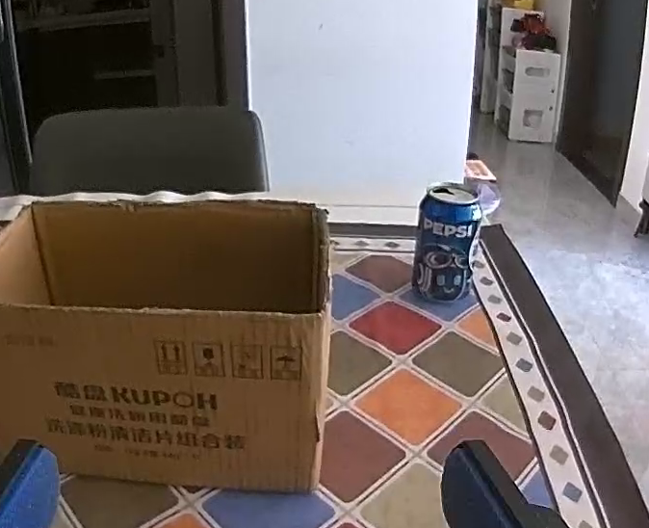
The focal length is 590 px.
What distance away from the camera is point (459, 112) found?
60.84 inches

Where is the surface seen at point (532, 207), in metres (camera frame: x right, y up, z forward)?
(0.994, 0.268, 2.697)

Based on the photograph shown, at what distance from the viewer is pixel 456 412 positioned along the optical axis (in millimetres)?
457

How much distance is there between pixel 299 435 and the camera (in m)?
0.348

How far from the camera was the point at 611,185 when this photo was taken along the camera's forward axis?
2886mm

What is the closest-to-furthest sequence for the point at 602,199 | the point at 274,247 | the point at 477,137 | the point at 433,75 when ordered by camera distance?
1. the point at 274,247
2. the point at 433,75
3. the point at 602,199
4. the point at 477,137

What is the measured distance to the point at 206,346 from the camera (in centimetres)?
31.3

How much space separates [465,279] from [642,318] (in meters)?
1.665

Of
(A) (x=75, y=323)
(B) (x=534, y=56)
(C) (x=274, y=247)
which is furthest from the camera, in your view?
(B) (x=534, y=56)

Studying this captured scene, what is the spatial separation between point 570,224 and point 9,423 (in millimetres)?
2611

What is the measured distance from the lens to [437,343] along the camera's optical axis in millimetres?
538

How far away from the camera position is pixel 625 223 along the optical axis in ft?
8.583

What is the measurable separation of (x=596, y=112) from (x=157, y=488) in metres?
3.466

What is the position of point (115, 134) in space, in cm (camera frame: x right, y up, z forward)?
(-31.3, 19.9, 84.5)

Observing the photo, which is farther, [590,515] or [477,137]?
[477,137]

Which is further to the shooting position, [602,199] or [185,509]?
[602,199]

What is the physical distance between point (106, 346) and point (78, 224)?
0.158m

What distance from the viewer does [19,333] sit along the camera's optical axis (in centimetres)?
31.1

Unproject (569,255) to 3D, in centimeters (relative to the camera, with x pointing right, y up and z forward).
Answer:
(101.0, 3.8, 229.7)

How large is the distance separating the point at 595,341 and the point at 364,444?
162.0 centimetres

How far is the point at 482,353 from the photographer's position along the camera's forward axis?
1.731ft

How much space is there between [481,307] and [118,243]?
0.361 metres

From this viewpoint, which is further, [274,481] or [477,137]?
[477,137]
